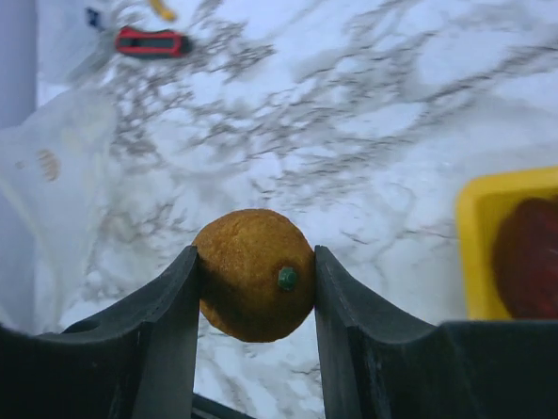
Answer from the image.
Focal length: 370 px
The distance of the surface at x=363, y=77 from the orange toy fruit at x=254, y=298 is about 0.25 m.
The depth of the surface at x=424, y=190 minus the depth of the orange toy fruit at x=254, y=298 comes out to 0.17 m.
The surface at x=294, y=67 lies at a distance from the surface at x=506, y=48 of about 0.18 m.
The extra depth of the surface at x=328, y=12 over the surface at x=506, y=48 is 0.08 m.
The range offset of the surface at x=40, y=1 beyond the surface at x=363, y=77 is 0.36 m.
The surface at x=294, y=67 appears at a camera distance of 0.36 m.
distance from the surface at x=40, y=1 to the surface at x=328, y=12 is roughly 0.64 m
Measured in 3D, the distance from the surface at x=358, y=233 to the surface at x=424, y=190 is 0.06 m.
